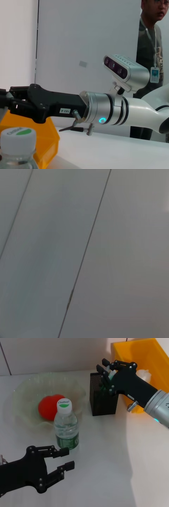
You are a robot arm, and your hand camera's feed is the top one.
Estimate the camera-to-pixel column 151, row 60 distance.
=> 62.6 inches.
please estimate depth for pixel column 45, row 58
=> 35.3 inches.
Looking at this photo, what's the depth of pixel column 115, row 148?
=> 26.5 inches.
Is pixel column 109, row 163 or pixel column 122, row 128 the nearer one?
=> Pixel column 109, row 163.
